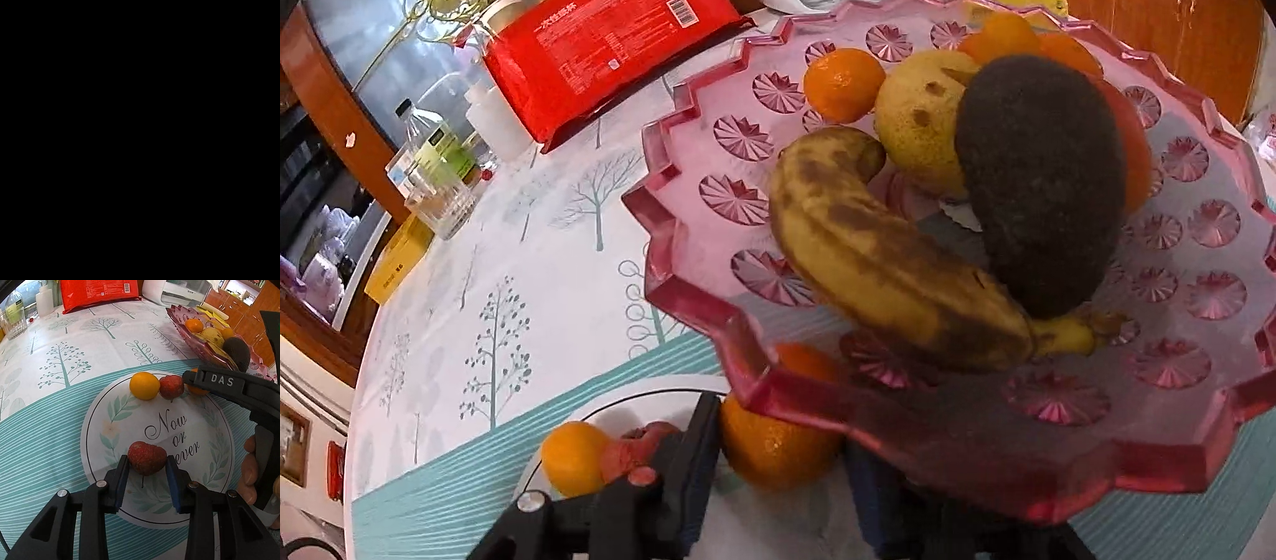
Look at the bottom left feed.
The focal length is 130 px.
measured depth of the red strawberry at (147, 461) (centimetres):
10.3
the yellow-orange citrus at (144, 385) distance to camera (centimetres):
14.0
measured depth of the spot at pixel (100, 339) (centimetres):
20.5
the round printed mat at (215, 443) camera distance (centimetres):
15.4
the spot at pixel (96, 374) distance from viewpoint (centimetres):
16.7
